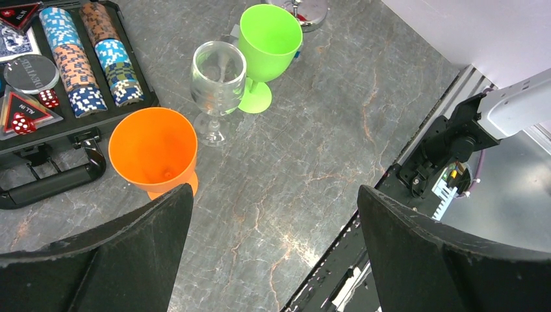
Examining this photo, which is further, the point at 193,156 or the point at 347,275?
the point at 347,275

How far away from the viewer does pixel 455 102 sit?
0.643 metres

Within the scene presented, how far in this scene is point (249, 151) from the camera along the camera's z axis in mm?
479

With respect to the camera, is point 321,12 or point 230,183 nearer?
point 230,183

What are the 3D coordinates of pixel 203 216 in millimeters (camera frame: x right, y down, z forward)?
(-117, 91, 426)

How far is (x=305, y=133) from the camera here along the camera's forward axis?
0.518m

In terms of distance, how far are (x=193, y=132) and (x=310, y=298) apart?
30.6cm

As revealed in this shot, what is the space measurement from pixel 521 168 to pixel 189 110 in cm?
72.2

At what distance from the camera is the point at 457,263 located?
6.7 centimetres

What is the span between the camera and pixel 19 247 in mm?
358

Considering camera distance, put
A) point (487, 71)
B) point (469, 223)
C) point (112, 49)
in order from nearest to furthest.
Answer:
point (112, 49)
point (469, 223)
point (487, 71)

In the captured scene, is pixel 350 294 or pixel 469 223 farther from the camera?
pixel 469 223

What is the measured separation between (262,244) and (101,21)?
1.365 feet

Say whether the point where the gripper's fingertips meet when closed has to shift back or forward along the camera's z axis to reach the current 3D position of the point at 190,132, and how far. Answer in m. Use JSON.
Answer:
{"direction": "forward", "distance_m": 0.154}

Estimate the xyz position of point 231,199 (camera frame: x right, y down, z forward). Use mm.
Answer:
(-76, 68, 445)

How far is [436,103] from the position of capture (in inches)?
24.74

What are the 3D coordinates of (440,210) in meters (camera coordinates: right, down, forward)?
(0.307, 0.102, 0.534)

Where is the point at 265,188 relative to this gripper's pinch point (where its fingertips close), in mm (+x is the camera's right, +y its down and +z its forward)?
(-22, 34, 315)

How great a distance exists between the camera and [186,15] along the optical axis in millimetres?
539

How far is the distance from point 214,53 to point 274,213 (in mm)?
256

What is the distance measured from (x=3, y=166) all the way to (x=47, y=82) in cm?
12.2

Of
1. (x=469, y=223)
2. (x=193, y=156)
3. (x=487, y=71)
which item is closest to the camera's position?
(x=193, y=156)

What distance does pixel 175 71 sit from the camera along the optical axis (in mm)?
495

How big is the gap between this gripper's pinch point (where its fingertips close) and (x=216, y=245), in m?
0.306

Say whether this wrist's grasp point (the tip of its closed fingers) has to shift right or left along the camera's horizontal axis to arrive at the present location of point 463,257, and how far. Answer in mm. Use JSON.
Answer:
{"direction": "right", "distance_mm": 45}

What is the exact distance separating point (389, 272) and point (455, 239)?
36mm

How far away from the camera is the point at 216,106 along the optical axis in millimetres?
341
